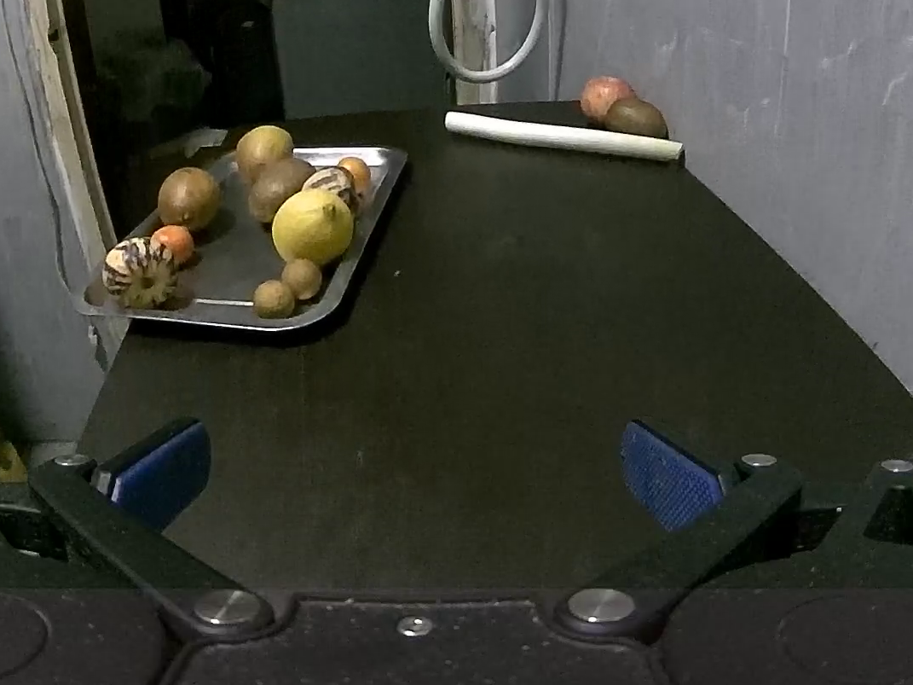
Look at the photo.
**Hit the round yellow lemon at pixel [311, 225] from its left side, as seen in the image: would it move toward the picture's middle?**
Yes.

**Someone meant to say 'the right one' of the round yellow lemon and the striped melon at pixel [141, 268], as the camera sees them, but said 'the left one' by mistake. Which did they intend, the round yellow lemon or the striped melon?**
The round yellow lemon.

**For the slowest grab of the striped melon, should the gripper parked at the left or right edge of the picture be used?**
Right.

